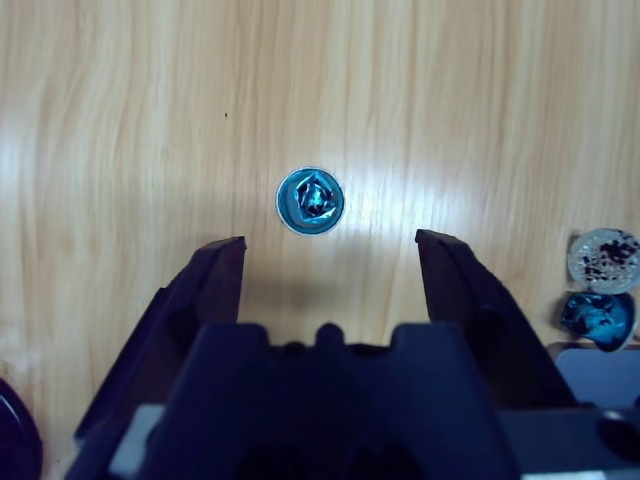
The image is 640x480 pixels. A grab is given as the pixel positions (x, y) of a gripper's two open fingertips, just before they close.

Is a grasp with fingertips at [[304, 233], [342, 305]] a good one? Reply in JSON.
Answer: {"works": false, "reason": "finger_hits_object"}

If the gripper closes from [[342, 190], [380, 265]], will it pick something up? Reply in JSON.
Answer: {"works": false, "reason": "finger_hits_object"}

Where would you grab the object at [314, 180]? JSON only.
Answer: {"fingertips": [[289, 164], [328, 241]]}

